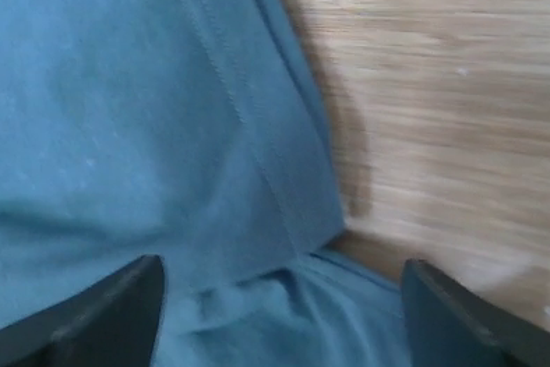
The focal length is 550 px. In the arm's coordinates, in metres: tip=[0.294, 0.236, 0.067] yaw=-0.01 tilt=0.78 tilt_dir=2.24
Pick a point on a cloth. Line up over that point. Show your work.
Cloth: at (87, 74)
Going straight down, the gripper lands at: (358, 223)
Gap right in the picture ~ -0.083 m
Gap up in the picture ~ 0.049 m
Picture right, in the arm's axes = (cos(yaw), sin(yaw)) = (cos(-0.01), sin(-0.01)) = (1.000, -0.010)
Picture up, in the arm's axes = (-sin(yaw), cos(yaw)) = (0.010, 1.000)
Move = gap right * picture right + gap up * picture up = -0.083 * (1.000, -0.010) + 0.049 * (0.010, 1.000) = (-0.083, 0.050) m
Target = tip + move = (0.294, 0.236) + (-0.083, 0.050) = (0.211, 0.286) m
Distance to move = sqrt((-0.083)**2 + 0.050**2) = 0.097 m
Lined up already (within 0.02 m)? 0.097 >= 0.02, so no
